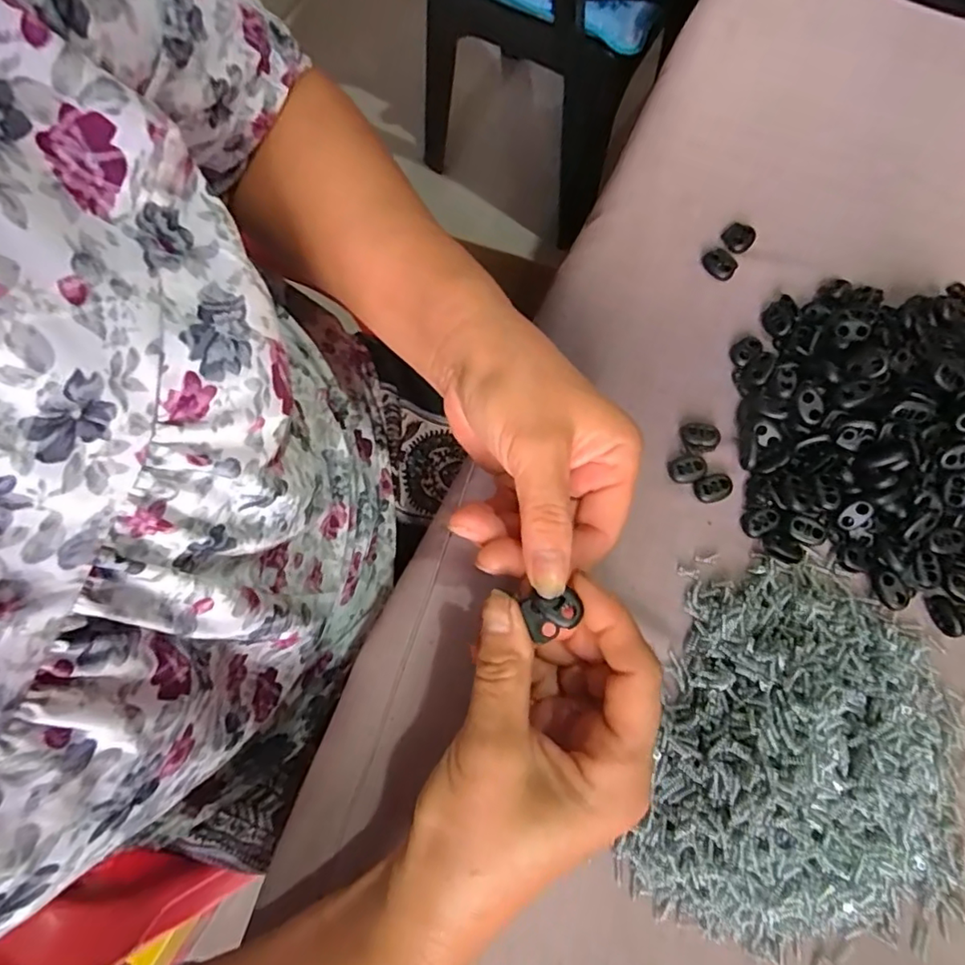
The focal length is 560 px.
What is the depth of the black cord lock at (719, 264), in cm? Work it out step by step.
Edge pixels: (705, 252), (731, 278)
Real size ≈ 2.3 cm
Size in the image = sqrt((731 - 705)^2 + (278 - 252)^2) = 37 px
Distance from the camera = focal length * real size / size in the image = 560 * 2.3 / 37 = 34.8 cm
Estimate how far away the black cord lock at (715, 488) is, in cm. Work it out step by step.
Edge pixels: (692, 487), (733, 487)
Real size ≈ 2.3 cm
Size in the image = 733 - 692 = 41 px
Distance from the camera = focal length * real size / size in the image = 560 * 2.3 / 41 = 31.4 cm
